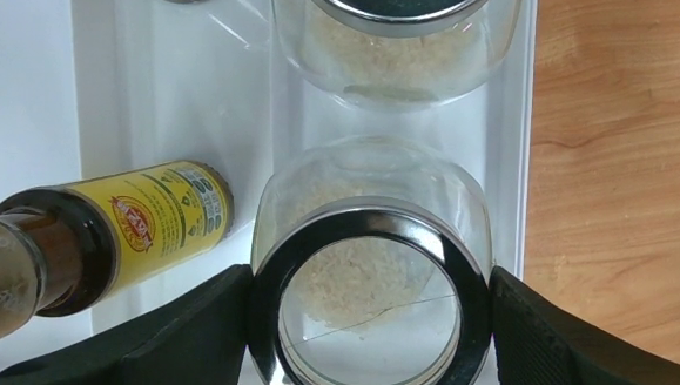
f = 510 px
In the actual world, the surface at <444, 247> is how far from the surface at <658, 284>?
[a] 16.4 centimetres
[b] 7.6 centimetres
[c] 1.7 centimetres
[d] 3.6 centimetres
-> [a] 16.4 centimetres
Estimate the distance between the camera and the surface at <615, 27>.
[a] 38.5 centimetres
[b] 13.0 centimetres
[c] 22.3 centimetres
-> [c] 22.3 centimetres
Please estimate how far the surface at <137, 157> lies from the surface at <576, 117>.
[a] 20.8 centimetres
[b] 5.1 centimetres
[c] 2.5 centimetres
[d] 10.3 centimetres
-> [a] 20.8 centimetres
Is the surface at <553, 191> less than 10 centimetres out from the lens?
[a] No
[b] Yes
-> [a] No
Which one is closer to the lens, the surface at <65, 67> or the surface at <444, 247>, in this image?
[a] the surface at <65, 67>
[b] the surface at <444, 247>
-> [b] the surface at <444, 247>
